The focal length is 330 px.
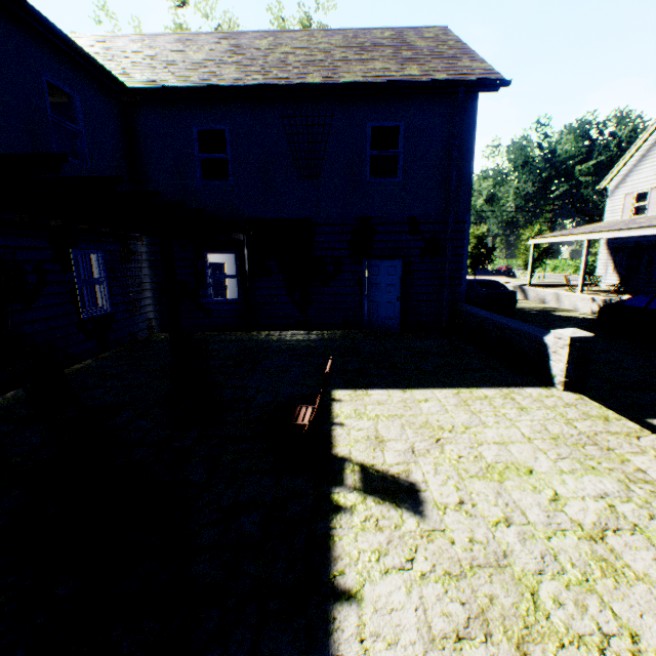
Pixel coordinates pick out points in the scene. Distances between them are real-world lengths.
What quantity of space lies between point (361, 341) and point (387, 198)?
14.4ft

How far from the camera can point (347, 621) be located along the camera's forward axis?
2.09m

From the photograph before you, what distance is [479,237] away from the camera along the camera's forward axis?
35.2 meters

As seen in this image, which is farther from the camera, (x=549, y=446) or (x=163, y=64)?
(x=163, y=64)

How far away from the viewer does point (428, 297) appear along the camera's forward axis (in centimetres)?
1038

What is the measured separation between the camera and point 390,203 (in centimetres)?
982

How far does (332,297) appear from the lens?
1041 centimetres

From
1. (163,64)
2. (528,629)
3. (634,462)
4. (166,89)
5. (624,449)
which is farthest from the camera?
(163,64)

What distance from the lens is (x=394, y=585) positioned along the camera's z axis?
231cm

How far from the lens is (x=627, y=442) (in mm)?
4035

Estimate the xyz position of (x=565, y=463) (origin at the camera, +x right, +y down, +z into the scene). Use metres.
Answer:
(2.63, 1.51, 3.64)

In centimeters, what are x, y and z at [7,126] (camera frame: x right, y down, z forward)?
(-579, -364, 593)

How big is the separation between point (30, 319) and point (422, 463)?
24.6 ft

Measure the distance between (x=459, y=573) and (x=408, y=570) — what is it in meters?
0.37

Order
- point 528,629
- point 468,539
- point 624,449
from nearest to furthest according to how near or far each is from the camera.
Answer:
point 528,629
point 468,539
point 624,449

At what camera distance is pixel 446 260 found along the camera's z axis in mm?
10148

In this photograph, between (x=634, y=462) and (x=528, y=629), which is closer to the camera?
(x=528, y=629)

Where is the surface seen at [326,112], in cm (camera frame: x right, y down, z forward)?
(-4, -612, 930)

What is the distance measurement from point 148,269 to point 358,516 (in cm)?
1006

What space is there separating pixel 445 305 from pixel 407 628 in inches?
363

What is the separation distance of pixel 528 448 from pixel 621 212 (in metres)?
25.8

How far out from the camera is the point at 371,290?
10.3 m

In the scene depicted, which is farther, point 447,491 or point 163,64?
point 163,64
